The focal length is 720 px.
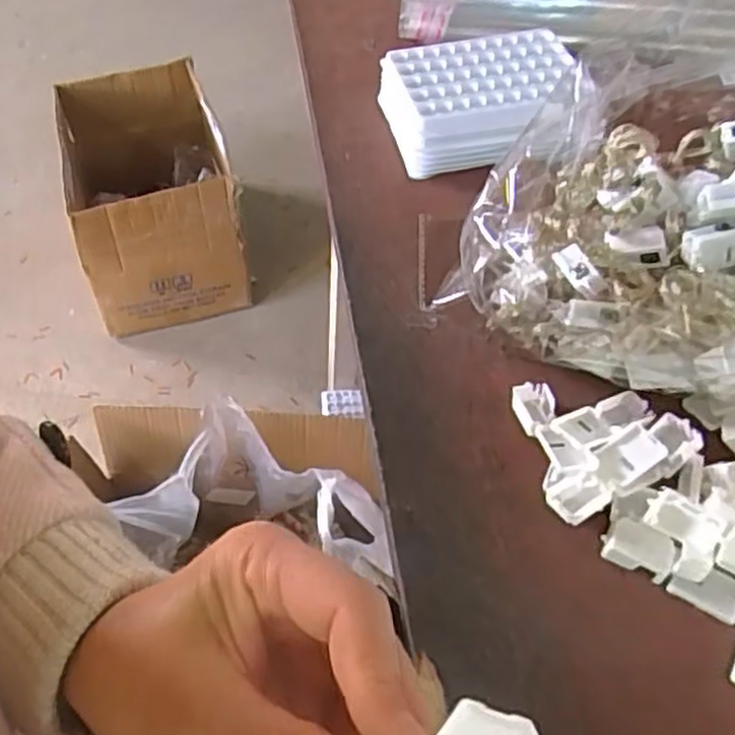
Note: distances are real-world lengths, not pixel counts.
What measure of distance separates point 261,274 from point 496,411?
1.047 metres

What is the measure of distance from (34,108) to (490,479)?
1.591 meters

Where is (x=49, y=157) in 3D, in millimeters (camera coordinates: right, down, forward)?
(-697, -461, 1437)

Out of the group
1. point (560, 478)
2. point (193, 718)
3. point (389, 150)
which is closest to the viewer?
point (193, 718)

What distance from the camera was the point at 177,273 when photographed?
3.787 ft

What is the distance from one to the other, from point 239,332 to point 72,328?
327mm

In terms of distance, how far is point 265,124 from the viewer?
183.2 cm

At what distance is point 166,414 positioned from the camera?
0.853m

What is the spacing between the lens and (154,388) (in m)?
1.231

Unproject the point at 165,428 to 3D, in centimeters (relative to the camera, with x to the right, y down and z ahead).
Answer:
(-24.6, 7.2, 85.4)

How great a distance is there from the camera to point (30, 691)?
0.239 m

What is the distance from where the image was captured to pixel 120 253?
3.588ft

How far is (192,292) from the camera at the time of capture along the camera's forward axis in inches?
47.85

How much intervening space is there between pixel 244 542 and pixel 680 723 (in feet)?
0.675

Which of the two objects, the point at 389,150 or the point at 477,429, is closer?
the point at 477,429

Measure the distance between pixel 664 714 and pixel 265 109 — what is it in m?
1.766

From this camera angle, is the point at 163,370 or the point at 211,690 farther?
the point at 163,370

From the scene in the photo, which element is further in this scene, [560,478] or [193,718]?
[560,478]

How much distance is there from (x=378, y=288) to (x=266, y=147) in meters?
1.471

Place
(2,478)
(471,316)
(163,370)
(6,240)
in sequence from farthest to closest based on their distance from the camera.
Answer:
(6,240) → (163,370) → (471,316) → (2,478)

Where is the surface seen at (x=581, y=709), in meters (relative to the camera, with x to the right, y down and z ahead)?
(0.082, 0.134, 0.330)

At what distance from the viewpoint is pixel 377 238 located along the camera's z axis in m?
0.461

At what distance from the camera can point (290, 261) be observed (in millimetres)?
1366
